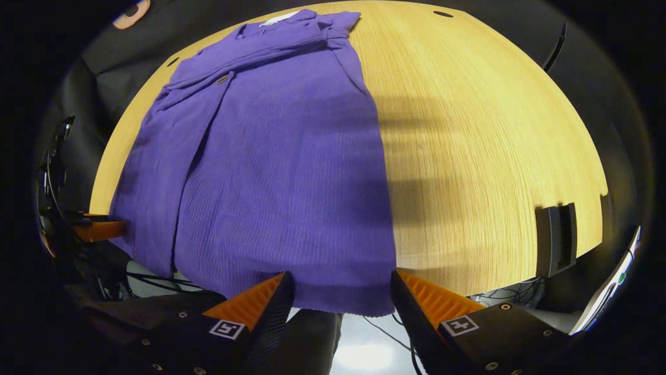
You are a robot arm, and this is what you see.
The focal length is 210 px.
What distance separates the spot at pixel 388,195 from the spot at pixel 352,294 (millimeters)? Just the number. 88
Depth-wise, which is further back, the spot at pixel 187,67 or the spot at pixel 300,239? spot at pixel 187,67
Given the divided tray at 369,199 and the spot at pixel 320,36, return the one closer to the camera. Not in frame
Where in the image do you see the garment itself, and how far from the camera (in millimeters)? 271,151, 169 mm
